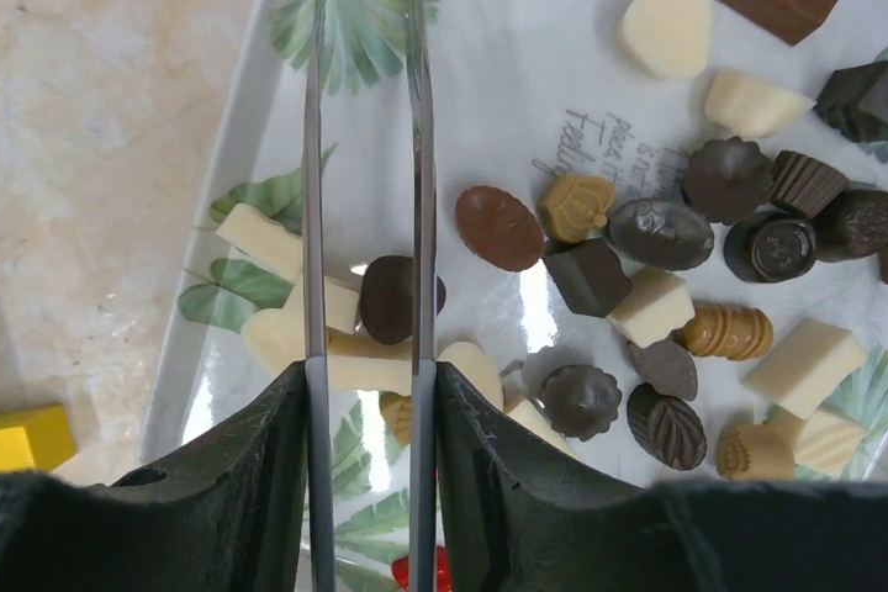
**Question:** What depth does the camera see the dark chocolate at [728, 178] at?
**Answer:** approximately 183 mm

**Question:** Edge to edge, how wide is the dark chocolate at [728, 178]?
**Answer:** approximately 28 mm

